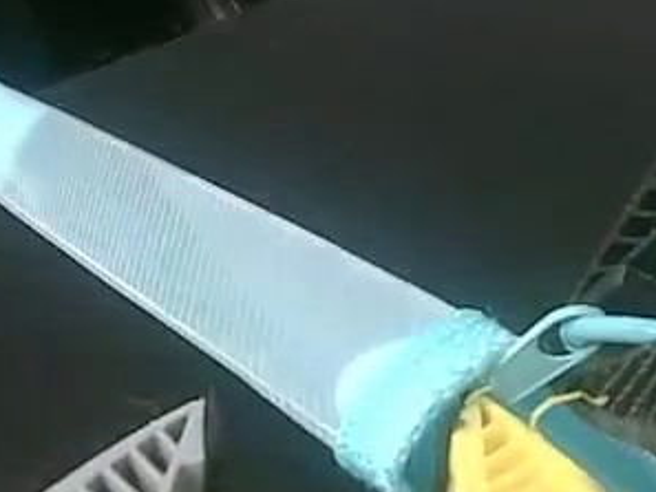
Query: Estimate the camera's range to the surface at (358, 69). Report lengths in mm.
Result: Close to 479 mm.
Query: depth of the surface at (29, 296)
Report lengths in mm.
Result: Around 406 mm.
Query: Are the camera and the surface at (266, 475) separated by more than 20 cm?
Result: Yes
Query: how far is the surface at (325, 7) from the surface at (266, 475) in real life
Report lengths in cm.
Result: Roughly 28.7 cm in a straight line.
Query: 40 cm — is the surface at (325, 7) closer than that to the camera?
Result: No
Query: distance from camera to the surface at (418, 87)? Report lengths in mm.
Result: The depth is 459 mm.
